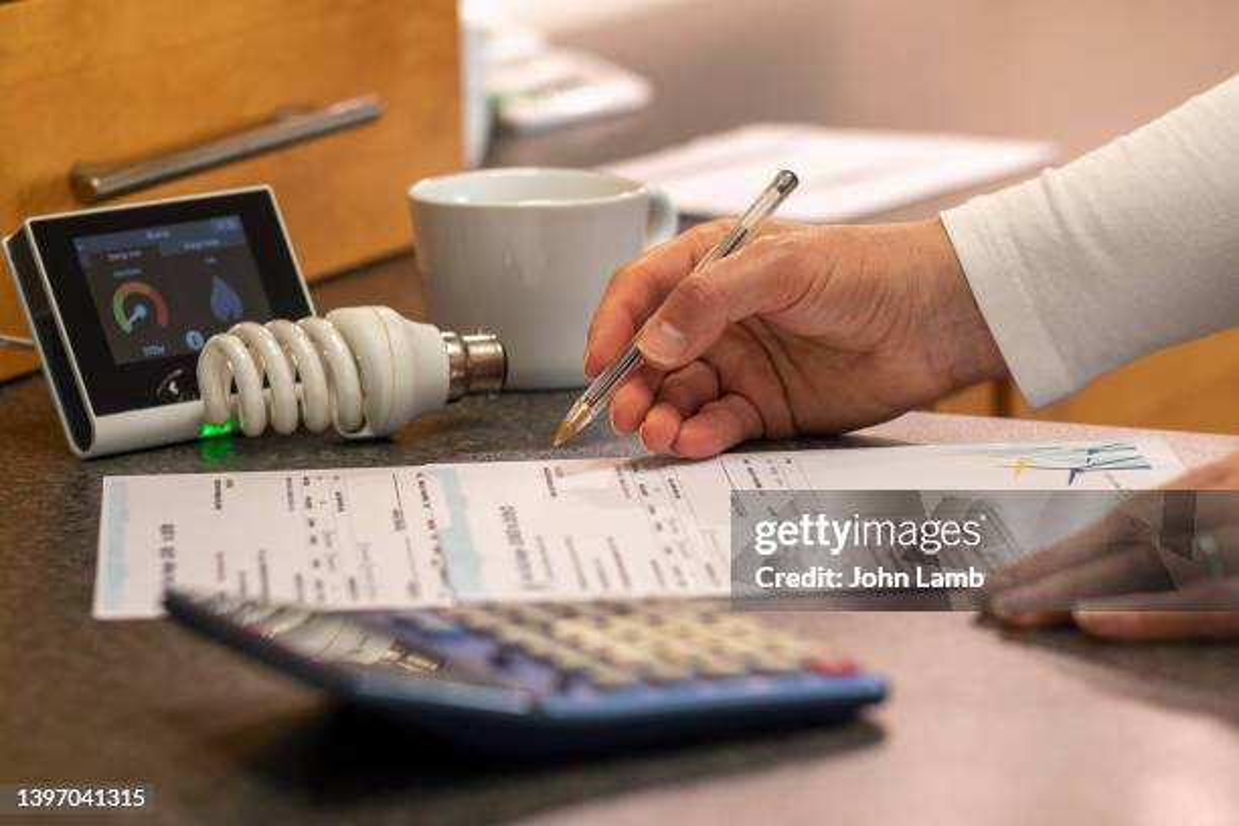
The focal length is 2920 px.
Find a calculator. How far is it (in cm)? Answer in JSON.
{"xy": [549, 671], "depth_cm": 65.7}
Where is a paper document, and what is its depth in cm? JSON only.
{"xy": [517, 519], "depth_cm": 77.9}
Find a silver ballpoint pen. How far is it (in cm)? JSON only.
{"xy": [632, 353], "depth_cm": 85.2}
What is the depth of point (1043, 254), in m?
0.876
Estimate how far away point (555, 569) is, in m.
0.741
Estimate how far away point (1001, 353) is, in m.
0.886
